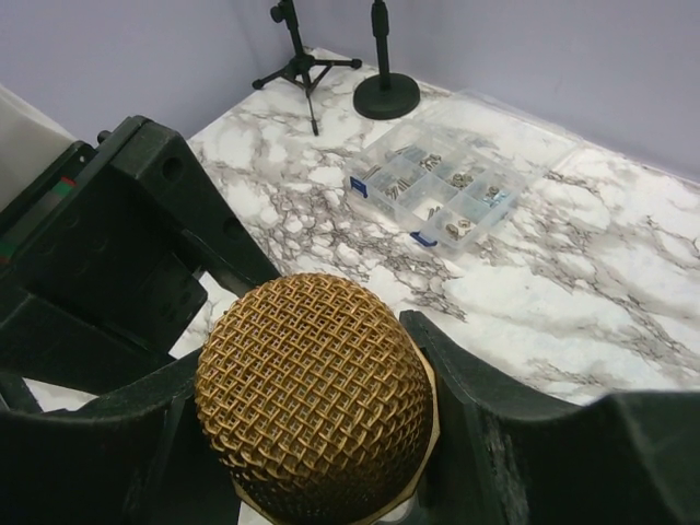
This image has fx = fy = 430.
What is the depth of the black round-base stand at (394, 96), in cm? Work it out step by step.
Physical span: about 10.7 cm
Edges: (353, 96), (419, 96)
Span in the image = 419 - 353 = 66 px
Distance from the camera = focal length * physical span / span in the image = 430 * 10.7 / 66 = 69.7 cm
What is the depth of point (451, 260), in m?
0.514
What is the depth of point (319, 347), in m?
0.079
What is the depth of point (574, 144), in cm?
58.8
